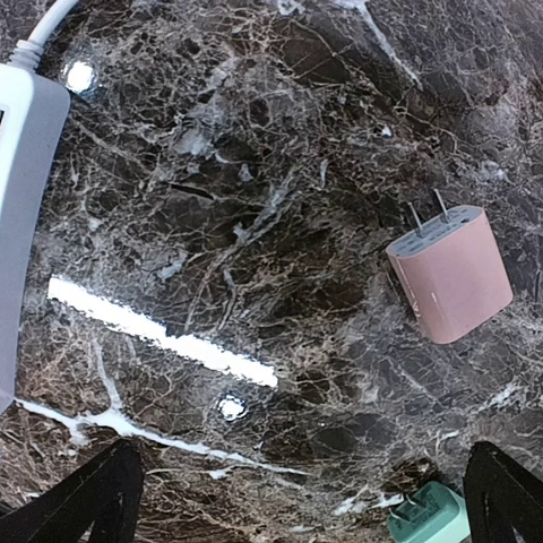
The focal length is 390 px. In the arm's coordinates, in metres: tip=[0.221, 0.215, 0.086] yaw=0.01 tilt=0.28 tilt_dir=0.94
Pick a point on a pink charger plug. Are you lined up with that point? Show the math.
Pink charger plug: at (448, 266)
Spot straight below the gripper: (276, 354)
Gap right in the picture ≈ 0.062 m
Gap up in the picture ≈ 0.043 m
Picture right, in the arm's axes = (cos(yaw), sin(yaw)) = (cos(0.01), sin(0.01)) = (1.000, 0.010)
Picture up, in the arm's axes = (-sin(yaw), cos(yaw)) = (-0.010, 1.000)
Move = gap right × picture right + gap up × picture up = 0.062 × (1.000, 0.010) + 0.043 × (-0.010, 1.000) = (0.062, 0.044) m
New position = tip + move = (0.221, 0.215) + (0.062, 0.044) = (0.283, 0.259) m
Distance to move = √(0.062² + 0.044²) = 0.076 m
Lined up (within 0.02 m)? 0.076 ≥ 0.02, so no
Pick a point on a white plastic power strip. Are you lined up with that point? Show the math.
White plastic power strip: at (9, 110)
Spot straight below the gripper: (276, 354)
Gap right in the picture ≈ -0.095 m
Gap up in the picture ≈ 0.105 m
Picture right, in the arm's axes = (cos(yaw), sin(yaw)) = (cos(0.01), sin(0.01)) = (1.000, 0.010)
Picture up, in the arm's axes = (-sin(yaw), cos(yaw)) = (-0.010, 1.000)
Move = gap right × picture right + gap up × picture up = -0.095 × (1.000, 0.010) + 0.105 × (-0.010, 1.000) = (-0.096, 0.104) m
New position = tip + move = (0.221, 0.215) + (-0.096, 0.104) = (0.125, 0.319) m
Distance to move = √((-0.096)² + 0.104²) = 0.142 m
Lined up (within 0.02 m)? 0.142 ≥ 0.02, so no
